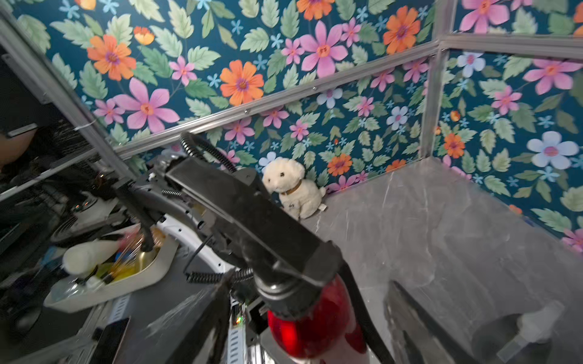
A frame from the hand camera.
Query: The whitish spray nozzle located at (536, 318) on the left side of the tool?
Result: No.
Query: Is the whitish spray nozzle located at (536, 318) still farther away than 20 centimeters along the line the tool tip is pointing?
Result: No.
